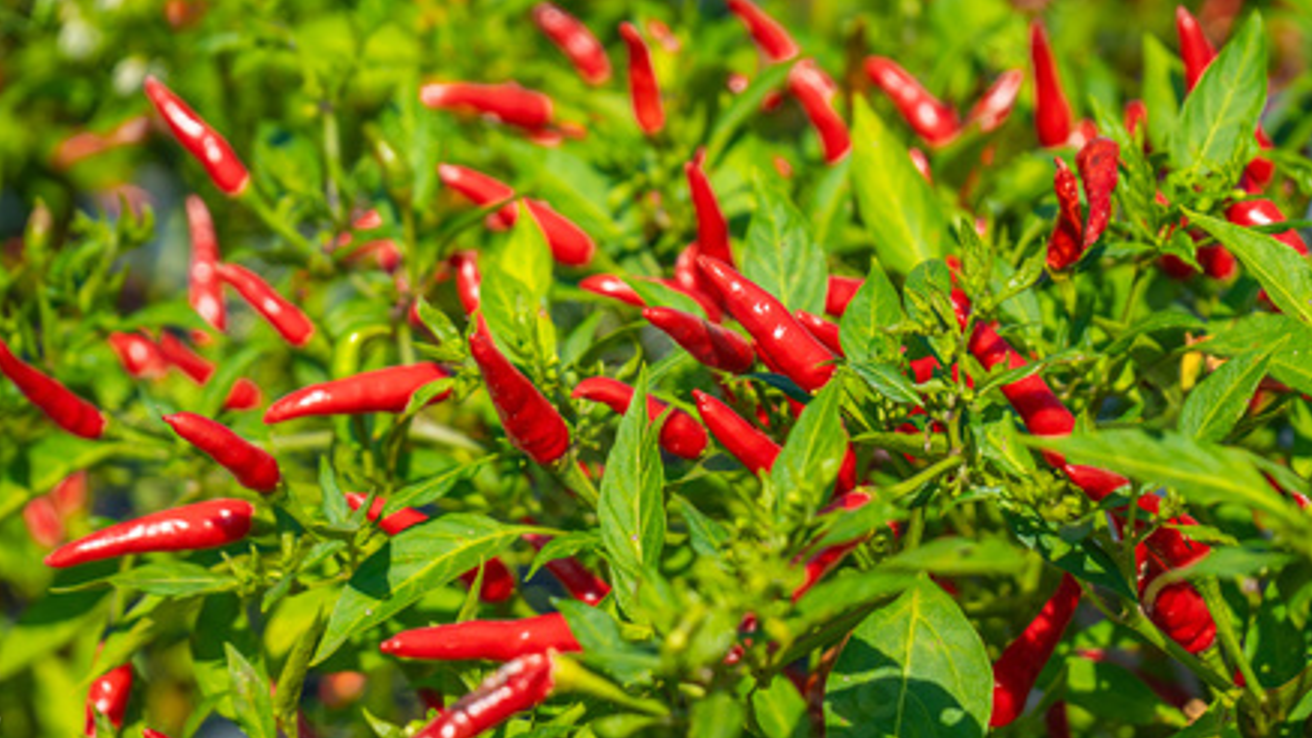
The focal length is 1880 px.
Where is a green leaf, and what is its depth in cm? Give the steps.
Position in the image: (412, 571)
Endpoints: (313, 661), (523, 526)
Size in the image = sqrt((523 - 313)^2 + (661 - 526)^2) = 250 px
Real size ≈ 5.9 cm
Distance = focal length * real size / size in the image = 1880 * 5.9 / 250 = 44.4 cm
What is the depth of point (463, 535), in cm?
45.2
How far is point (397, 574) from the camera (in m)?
0.441
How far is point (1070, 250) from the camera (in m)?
0.445
